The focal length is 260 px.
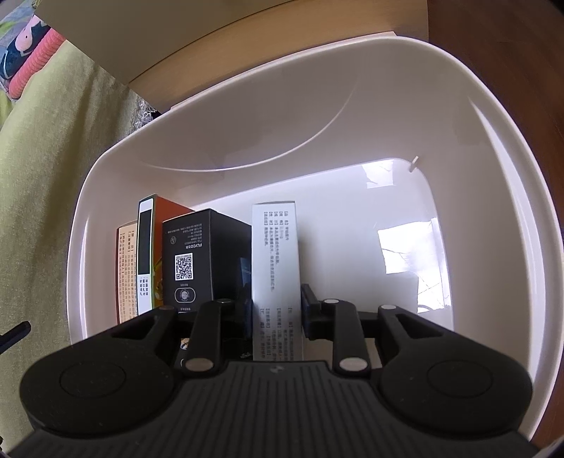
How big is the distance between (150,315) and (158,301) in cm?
7.7

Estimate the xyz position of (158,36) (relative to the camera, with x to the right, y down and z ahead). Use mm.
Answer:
(-132, -214, 218)

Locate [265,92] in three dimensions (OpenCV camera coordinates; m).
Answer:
(-0.006, -0.075, 0.135)

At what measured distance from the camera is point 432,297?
157 mm

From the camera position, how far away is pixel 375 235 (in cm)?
18.4

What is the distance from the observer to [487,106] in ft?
0.260

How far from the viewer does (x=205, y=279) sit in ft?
0.465

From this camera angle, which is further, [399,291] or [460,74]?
[399,291]

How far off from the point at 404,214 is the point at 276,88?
125 millimetres

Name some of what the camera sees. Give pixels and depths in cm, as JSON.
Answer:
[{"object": "thin green-edged box", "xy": [145, 254], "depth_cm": 15.7}, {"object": "white bin", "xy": [247, 116], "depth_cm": 15.4}, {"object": "white box", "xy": [277, 261], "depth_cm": 12.3}, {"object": "black box", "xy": [208, 257], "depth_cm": 14.4}, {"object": "orange box", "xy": [125, 271], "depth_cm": 17.8}]

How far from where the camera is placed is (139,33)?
0.208m

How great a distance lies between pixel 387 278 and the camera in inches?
6.83

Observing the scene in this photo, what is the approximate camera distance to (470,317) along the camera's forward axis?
12.6cm

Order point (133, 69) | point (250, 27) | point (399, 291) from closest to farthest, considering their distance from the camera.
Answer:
1. point (399, 291)
2. point (250, 27)
3. point (133, 69)

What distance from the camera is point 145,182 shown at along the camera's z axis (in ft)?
0.644

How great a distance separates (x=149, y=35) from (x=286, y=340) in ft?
1.052

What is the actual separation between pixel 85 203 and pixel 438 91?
0.831ft

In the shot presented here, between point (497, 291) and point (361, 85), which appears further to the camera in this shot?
point (361, 85)
